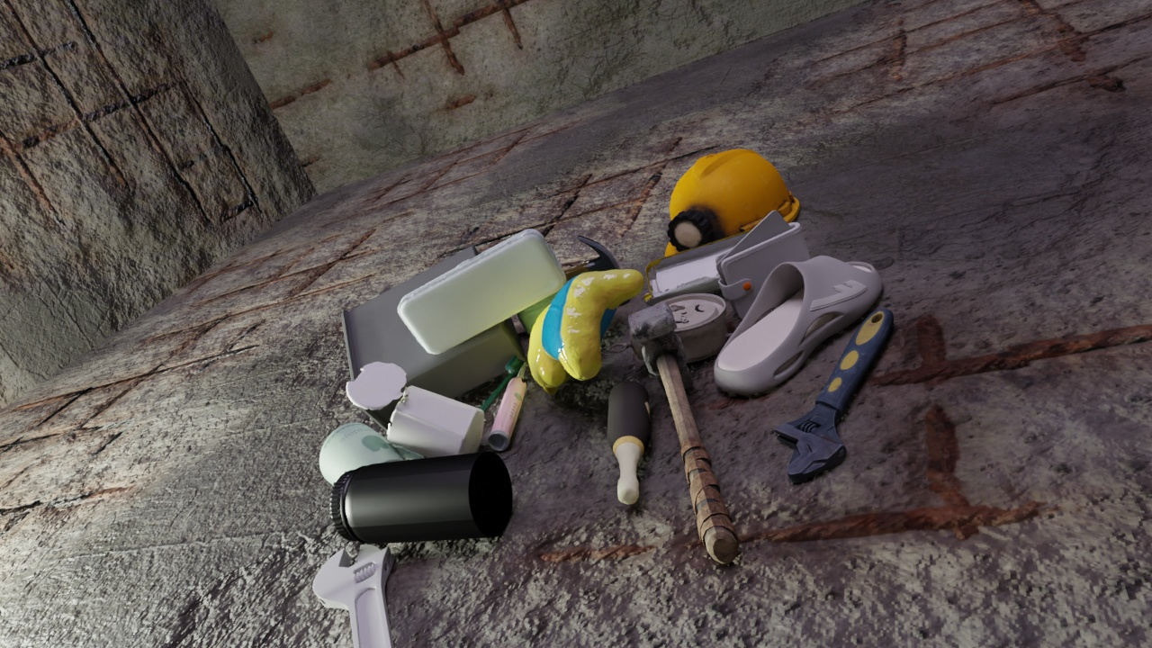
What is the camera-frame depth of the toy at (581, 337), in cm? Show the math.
Edges: (616, 269), (551, 394)
Physical size across the line of sight: about 16.9 cm
Size in pixels = sqrt((616 - 551)^2 + (394 - 269)^2) = 141 px
Focal length: about 830 px
Depth = focal length * physical size / size in pixels = 830 * 16.9 / 141 = 99.5 cm
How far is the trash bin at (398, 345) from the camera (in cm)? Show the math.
Edges: (343, 322), (477, 253)
Physical size across the line of sight: about 21.5 cm
Size in pixels = sqrt((477 - 343)^2 + (322 - 253)^2) = 151 px
Depth = focal length * physical size / size in pixels = 830 * 21.5 / 151 = 118.2 cm
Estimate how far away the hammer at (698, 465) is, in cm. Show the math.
Edges: (645, 307), (722, 564)
Physical size across the line of sight: about 26.1 cm
Size in pixels = sqrt((722 - 645)^2 + (564 - 307)^2) = 268 px
Depth = focal length * physical size / size in pixels = 830 * 26.1 / 268 = 80.8 cm
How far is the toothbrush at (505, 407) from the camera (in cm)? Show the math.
Edges: (524, 362), (495, 451)
Physical size across the line of sight: about 12.2 cm
Size in pixels = sqrt((524 - 495)^2 + (451 - 362)^2) = 94 px
Depth = focal length * physical size / size in pixels = 830 * 12.2 / 94 = 107.7 cm
